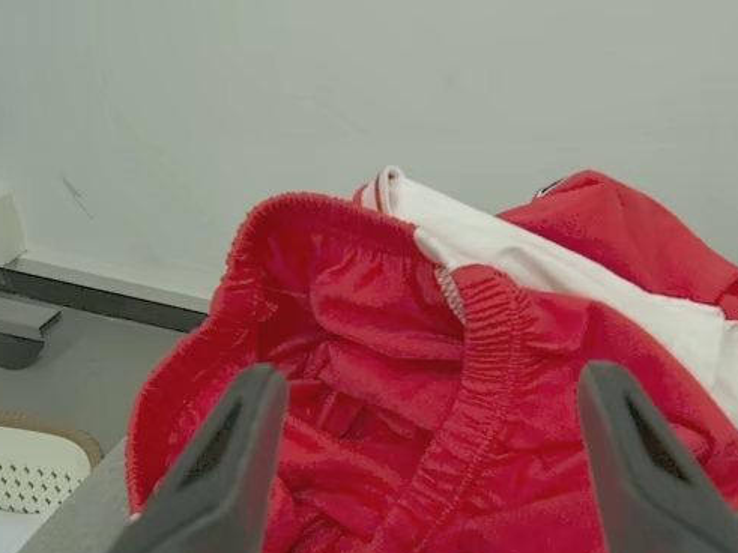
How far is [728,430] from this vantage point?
19.4 centimetres

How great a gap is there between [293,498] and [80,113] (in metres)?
0.705

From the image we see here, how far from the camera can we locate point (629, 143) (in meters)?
0.628

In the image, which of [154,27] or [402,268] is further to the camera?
[154,27]

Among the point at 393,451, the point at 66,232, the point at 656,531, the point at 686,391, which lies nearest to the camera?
the point at 656,531

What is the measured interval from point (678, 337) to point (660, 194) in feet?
1.512

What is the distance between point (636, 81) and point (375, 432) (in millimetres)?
468

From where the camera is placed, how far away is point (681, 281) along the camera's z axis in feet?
0.925

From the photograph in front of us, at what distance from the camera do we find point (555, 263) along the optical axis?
0.222 meters

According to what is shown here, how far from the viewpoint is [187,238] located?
0.860 m

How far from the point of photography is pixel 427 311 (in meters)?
0.228

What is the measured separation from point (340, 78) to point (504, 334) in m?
0.529

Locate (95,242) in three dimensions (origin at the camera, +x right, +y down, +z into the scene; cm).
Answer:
(-33.1, -4.0, 91.6)

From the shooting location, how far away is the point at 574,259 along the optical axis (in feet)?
0.752

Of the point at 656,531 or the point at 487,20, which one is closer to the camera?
the point at 656,531

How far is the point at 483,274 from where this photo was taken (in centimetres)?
20.9

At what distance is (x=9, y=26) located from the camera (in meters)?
0.794

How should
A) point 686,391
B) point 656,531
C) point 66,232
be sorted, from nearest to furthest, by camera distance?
point 656,531 < point 686,391 < point 66,232

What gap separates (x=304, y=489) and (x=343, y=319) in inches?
2.15

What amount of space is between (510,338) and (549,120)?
1.561ft

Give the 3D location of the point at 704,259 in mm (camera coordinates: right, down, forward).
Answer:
(137, -7, 294)

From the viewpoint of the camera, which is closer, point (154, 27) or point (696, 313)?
point (696, 313)

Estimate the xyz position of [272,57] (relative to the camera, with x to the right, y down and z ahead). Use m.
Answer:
(-0.090, -0.206, 0.706)
